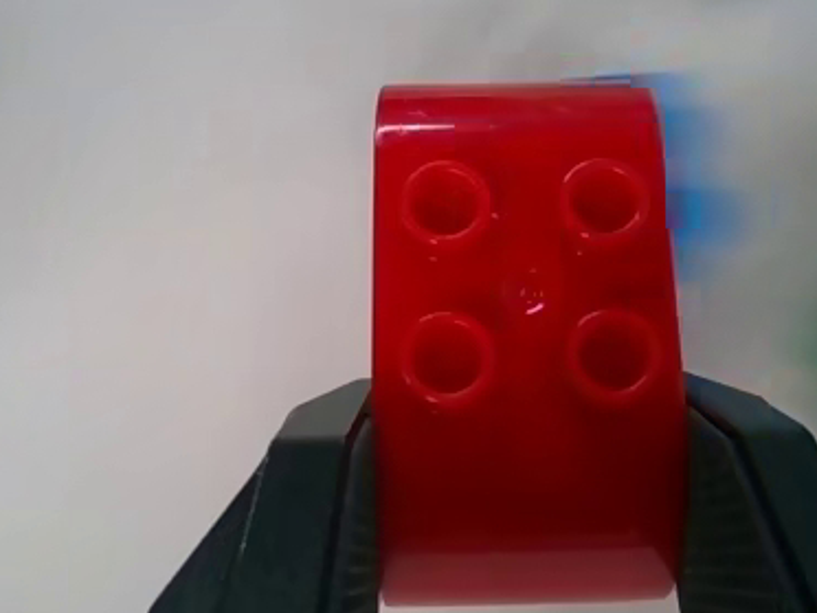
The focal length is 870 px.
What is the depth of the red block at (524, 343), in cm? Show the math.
Physical span ≈ 3.0 cm
Endpoints: (373, 346), (680, 340)
Apparent span = √((680 - 373)² + (346 - 340)²) = 307 px
Depth = focal length × physical span / apparent span = 870 × 3.0 / 307 = 8.5 cm
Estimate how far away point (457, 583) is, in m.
0.088
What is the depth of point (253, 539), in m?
0.067
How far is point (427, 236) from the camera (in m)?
0.089
